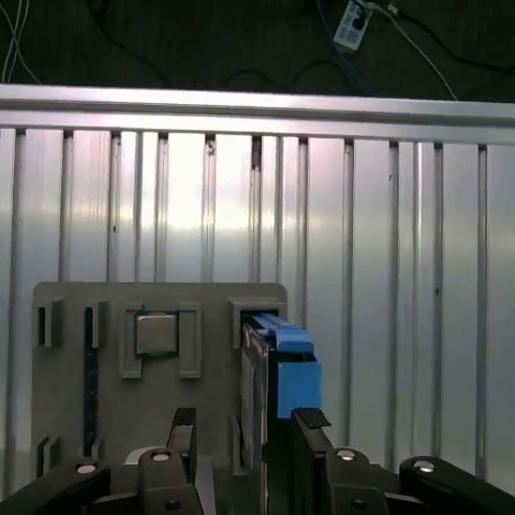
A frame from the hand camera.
Suppose you list the objects from nearest to farthest relative to the camera. Is the small chip @ 156,332 listed earlier than the disk?
=> no
Which would a tape measure from the camera show a bigger reading for, the small chip @ 156,332 or the disk?
=> the small chip
Swiping on a touchscreen showing this image from the disk straight over to the small chip @ 156,332, would the swipe go right or left?
=> left
In 'from the camera, the small chip @ 156,332 is on the ___ of the disk', which option is correct, left or right?
=> left
